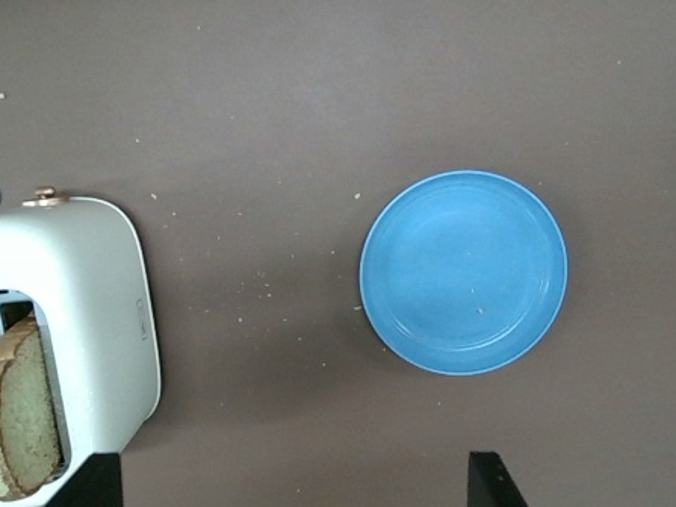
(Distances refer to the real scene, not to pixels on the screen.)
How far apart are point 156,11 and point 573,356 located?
0.528m

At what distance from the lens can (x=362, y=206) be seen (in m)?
0.568

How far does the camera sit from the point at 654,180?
569mm

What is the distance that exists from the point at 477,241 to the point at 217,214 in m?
0.253

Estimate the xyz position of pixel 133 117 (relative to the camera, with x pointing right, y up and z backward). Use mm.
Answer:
(-193, 129, -550)

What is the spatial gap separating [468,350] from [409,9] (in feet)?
1.087

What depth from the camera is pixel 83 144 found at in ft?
1.815

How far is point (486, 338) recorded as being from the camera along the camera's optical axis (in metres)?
0.586

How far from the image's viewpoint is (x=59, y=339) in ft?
1.376

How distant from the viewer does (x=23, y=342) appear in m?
0.401

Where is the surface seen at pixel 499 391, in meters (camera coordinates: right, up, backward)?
(0.166, -0.141, -0.604)

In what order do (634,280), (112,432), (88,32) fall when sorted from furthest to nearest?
(634,280)
(88,32)
(112,432)

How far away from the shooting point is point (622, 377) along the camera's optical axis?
604 mm

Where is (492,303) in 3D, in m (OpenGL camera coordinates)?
(0.152, -0.049, -0.581)

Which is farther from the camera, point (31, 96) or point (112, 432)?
point (31, 96)

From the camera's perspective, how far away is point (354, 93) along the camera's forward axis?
550 mm

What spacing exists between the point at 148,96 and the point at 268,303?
22.8 cm

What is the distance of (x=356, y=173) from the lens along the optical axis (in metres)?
0.563

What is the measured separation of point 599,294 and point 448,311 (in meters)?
0.154

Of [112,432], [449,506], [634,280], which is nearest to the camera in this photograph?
[112,432]

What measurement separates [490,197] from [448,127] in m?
0.078

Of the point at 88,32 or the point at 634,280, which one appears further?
the point at 634,280
